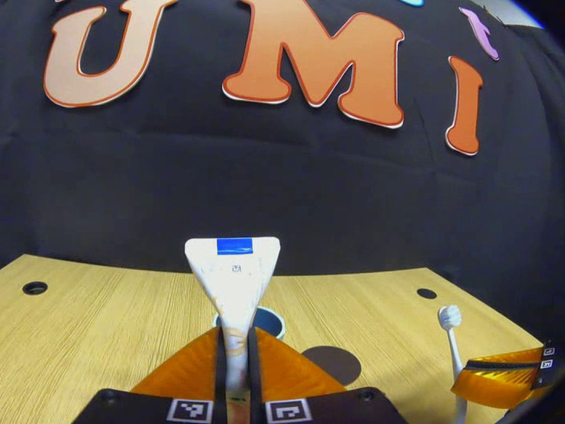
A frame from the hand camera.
**Question:** At what distance from the camera does point (391, 124) appear (inches)?
**Answer:** approximately 19.8 in

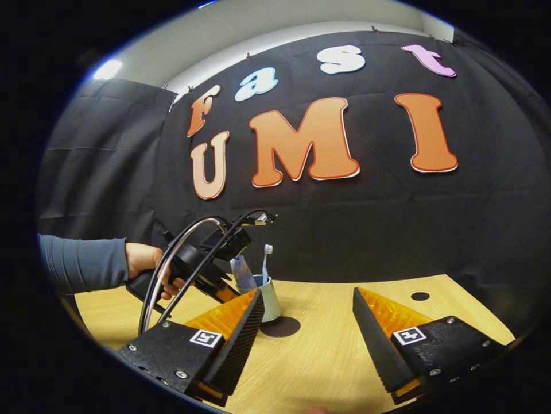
**Question:** At what distance from the camera does the wooden desktop seen at (326, 351) appear (inches)?
**Answer:** approximately 8.5 in

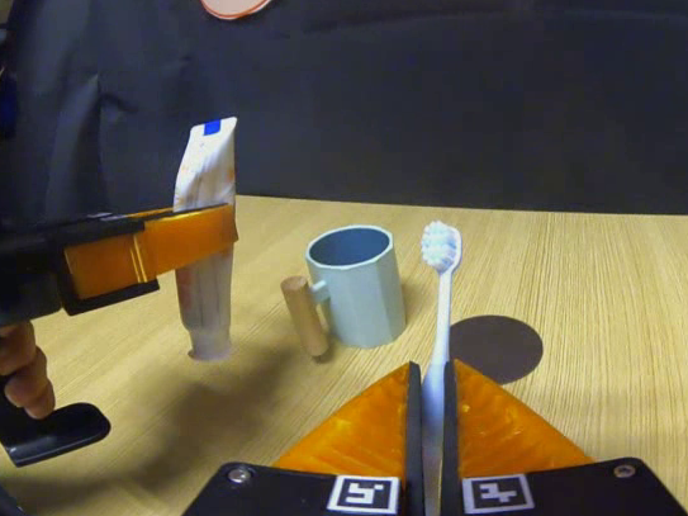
**Question:** At what distance from the camera does point (464, 136) appear (inches)?
**Answer:** approximately 19.5 in

